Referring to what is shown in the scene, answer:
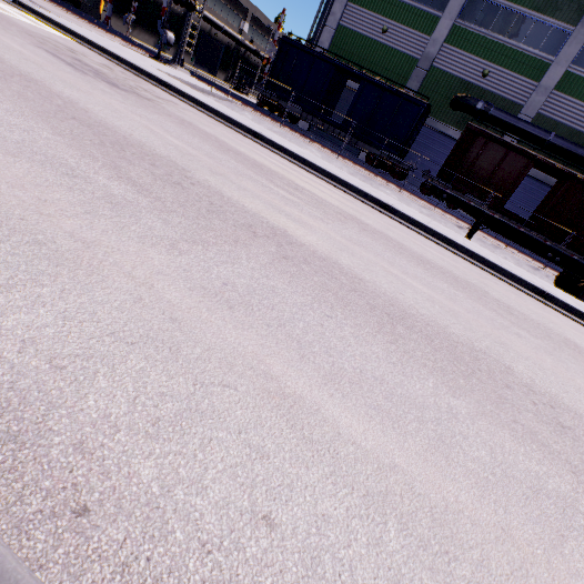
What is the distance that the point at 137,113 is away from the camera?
7.25 meters

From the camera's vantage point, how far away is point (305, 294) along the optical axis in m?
3.39

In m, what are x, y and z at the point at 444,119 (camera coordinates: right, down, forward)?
(11.36, -12.78, 26.37)

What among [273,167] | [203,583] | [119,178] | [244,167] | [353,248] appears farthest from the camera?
[273,167]

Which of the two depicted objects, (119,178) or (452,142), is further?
(452,142)

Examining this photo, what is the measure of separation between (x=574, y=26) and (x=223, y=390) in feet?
106

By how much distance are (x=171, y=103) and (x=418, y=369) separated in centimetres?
1094

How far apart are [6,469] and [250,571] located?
0.90 m

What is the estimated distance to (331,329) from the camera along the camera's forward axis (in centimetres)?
302

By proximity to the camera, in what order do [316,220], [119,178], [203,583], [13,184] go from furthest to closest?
1. [316,220]
2. [119,178]
3. [13,184]
4. [203,583]

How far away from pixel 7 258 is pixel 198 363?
4.12ft

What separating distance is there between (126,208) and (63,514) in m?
2.74

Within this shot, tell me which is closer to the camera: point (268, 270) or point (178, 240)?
point (178, 240)

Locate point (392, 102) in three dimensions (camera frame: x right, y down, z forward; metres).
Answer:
(6.50, -12.16, 22.98)

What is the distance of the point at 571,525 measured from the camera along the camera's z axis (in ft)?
7.08

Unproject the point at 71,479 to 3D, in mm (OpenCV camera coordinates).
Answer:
(-773, 659, 1255)

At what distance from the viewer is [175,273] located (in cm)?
272

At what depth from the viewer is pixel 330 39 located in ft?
92.5

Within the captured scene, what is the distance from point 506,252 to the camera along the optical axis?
1761 cm

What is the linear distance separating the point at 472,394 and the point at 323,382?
1623 millimetres

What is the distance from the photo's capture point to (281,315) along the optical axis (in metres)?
2.85

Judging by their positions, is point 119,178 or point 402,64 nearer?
point 119,178

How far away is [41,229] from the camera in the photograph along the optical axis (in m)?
2.47
